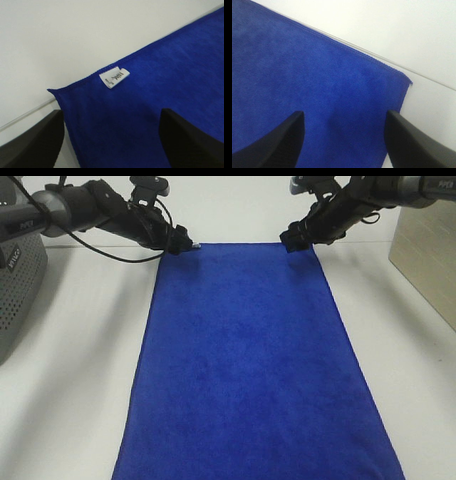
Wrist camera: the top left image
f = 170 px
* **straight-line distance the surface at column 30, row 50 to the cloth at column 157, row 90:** 169 mm.
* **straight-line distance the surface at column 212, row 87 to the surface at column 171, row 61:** 54 mm.
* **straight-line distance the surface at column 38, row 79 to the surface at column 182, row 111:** 166 mm.
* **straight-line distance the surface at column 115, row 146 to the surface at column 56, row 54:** 135 mm.
